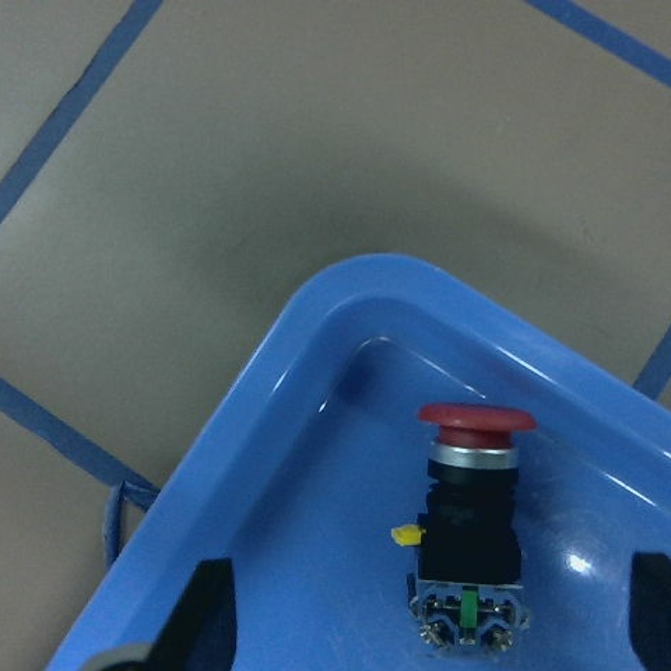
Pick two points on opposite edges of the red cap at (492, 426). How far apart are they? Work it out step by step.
Actual span ≈ 2.9 cm
Edges: (437, 424), (531, 429)
Apparent span = √((531 − 437)² + (429 − 424)²) = 94 px
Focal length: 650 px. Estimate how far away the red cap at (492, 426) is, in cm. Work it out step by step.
Distance from the camera = focal length × actual span ÷ apparent span = 650 × 2.9 ÷ 94 = 20.1 cm
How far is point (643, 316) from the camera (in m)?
0.239
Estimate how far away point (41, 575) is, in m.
0.232
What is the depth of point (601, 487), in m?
0.227
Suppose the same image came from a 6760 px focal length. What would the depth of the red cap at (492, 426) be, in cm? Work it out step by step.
Distance from the camera = focal length × actual span ÷ apparent span = 6760 × 2.9 ÷ 94 = 208.6 cm
